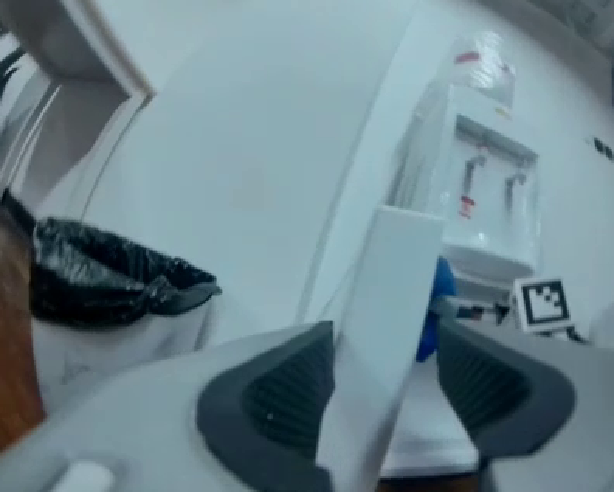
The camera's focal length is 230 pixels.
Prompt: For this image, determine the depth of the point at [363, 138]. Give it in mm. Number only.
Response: 681

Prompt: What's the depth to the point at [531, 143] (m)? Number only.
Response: 0.345

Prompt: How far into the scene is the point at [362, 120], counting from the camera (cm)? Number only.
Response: 44.7

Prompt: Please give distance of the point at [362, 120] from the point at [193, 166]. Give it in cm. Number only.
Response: 36.2

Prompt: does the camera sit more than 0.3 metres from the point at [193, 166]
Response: Yes.

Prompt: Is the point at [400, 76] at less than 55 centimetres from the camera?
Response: No.

